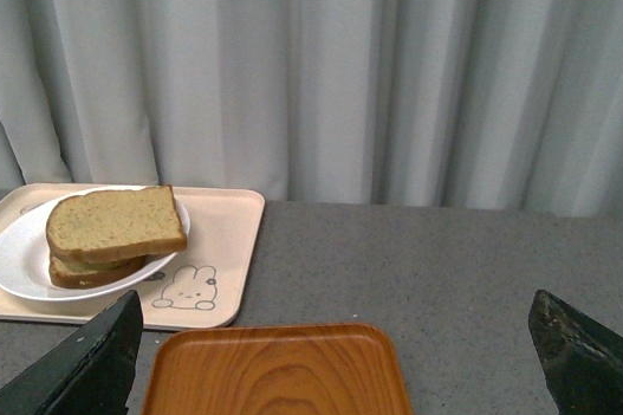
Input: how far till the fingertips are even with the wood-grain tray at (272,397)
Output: About 18.5cm
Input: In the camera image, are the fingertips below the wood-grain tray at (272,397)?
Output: No
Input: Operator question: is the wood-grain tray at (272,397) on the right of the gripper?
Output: No
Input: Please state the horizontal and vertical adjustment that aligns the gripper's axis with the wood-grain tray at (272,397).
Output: Left: 2.2cm, down: 28.0cm
